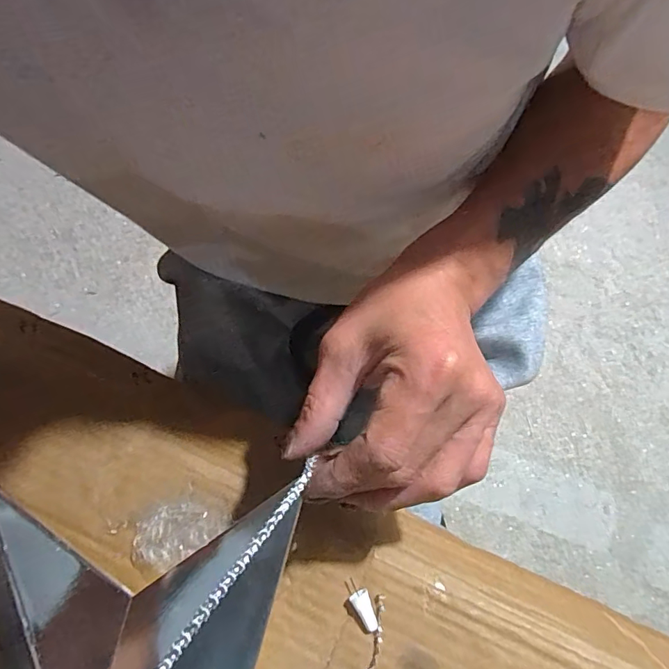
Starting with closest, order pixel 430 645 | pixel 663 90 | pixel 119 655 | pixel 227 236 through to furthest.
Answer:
pixel 119 655
pixel 663 90
pixel 430 645
pixel 227 236

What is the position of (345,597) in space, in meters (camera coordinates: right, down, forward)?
(0.007, 0.161, 0.287)

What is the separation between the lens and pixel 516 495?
1.001 metres

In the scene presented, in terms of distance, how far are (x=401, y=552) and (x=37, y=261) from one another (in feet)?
3.994

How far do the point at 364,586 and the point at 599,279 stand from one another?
1121 mm

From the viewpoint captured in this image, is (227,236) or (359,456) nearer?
(359,456)

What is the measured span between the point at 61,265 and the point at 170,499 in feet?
3.534

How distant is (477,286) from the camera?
0.925 feet

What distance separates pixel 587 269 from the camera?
1174 mm

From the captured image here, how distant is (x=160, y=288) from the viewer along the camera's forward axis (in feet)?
3.843

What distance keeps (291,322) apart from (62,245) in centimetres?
101.5

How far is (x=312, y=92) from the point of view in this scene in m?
0.196

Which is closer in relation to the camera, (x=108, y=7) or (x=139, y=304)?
(x=108, y=7)

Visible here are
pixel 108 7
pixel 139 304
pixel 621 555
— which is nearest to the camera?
pixel 108 7

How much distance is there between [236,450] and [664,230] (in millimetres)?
1312

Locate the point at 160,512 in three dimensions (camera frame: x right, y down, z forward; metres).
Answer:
(-0.111, 0.114, 0.305)

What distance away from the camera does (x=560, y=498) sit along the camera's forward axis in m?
1.006

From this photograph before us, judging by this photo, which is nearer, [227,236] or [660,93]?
[660,93]

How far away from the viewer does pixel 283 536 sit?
0.227m

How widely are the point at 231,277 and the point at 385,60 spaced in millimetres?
253

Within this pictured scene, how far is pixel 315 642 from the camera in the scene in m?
0.280

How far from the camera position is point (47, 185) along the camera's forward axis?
4.142ft

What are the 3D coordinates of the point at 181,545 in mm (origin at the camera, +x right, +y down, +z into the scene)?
(-95, 132, 297)
